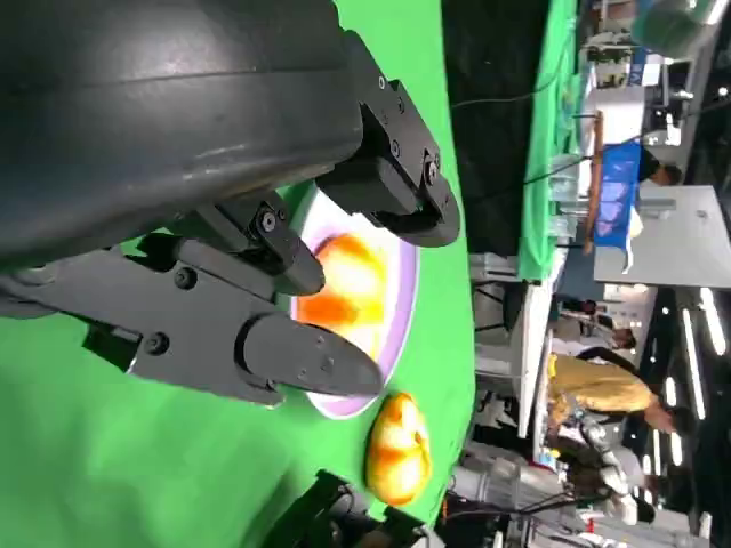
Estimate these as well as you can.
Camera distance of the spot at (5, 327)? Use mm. 149 millimeters
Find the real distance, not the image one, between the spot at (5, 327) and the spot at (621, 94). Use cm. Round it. 223 centimeters
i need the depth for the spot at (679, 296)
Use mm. 4969 millimeters
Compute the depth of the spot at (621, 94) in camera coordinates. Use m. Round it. 1.88 meters
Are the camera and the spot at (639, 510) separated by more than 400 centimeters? no
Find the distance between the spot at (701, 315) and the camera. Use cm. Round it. 482 centimeters
